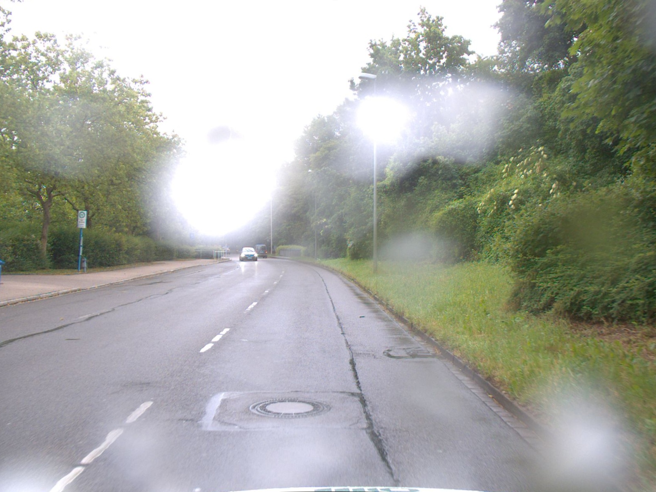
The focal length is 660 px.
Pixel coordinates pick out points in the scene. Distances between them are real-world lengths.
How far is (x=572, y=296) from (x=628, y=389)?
4.72 metres

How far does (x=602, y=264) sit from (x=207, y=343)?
6.20 metres

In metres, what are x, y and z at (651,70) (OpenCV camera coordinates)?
(3.57, -1.84, 7.27)

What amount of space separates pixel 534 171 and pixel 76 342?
69.1ft

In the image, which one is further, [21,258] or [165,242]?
[165,242]

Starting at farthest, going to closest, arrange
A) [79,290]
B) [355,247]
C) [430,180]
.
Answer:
[355,247]
[430,180]
[79,290]

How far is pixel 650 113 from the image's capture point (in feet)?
24.0

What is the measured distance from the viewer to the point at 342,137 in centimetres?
6674

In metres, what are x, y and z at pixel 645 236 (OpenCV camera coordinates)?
(4.69, -0.14, 9.73)

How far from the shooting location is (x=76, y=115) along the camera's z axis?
35.7 metres

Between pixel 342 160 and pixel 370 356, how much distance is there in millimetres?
54672

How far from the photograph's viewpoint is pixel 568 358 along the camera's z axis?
22.3 feet

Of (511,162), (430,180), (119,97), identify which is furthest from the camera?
(430,180)

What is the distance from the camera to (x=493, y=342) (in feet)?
28.0

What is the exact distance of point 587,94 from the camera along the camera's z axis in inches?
305

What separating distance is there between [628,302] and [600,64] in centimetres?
320

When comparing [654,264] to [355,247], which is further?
[355,247]

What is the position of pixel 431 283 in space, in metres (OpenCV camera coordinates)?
(3.05, 1.07, 19.53)

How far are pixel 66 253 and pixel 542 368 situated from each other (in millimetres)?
37060

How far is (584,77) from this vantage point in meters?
8.51

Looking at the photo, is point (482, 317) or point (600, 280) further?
point (482, 317)

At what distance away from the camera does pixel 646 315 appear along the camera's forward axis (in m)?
9.06

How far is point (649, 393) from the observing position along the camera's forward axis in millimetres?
5312
